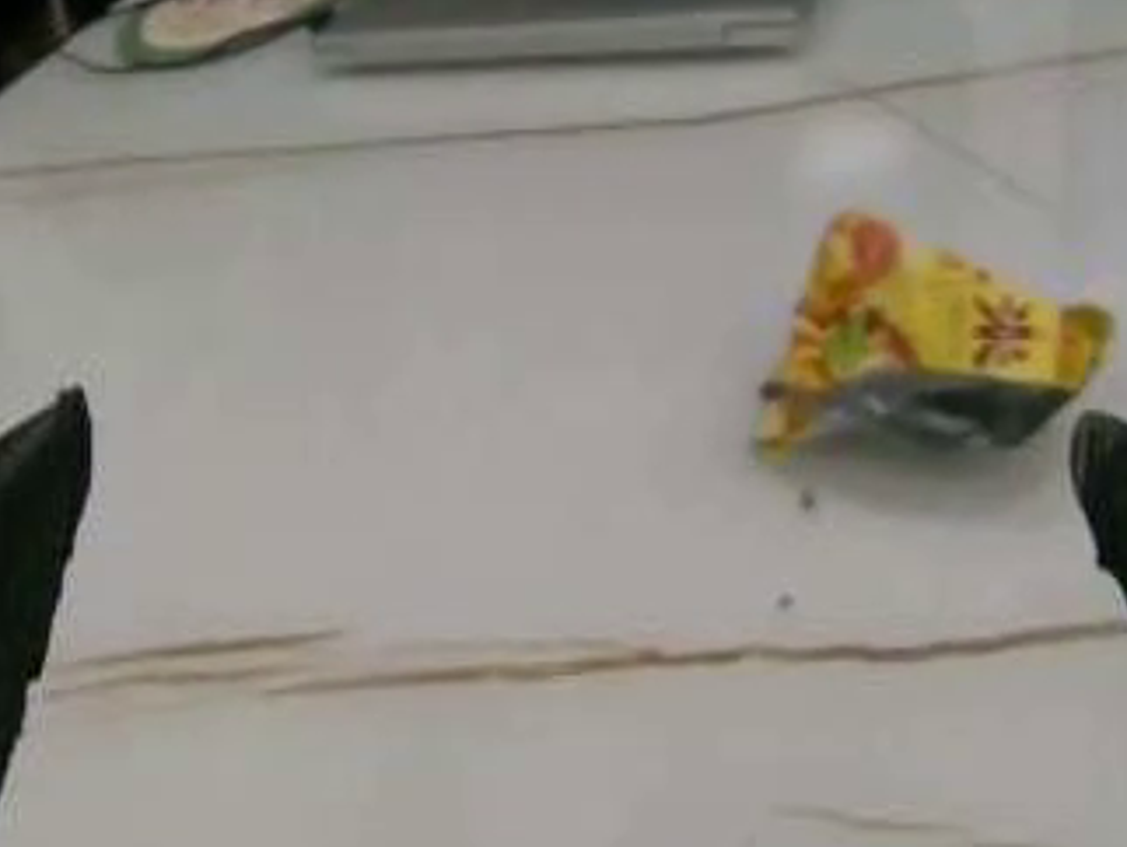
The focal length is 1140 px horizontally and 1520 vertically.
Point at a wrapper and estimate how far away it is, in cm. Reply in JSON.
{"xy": [925, 341], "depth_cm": 36.4}
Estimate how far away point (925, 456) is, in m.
0.37
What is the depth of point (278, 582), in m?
0.41
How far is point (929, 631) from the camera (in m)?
0.32
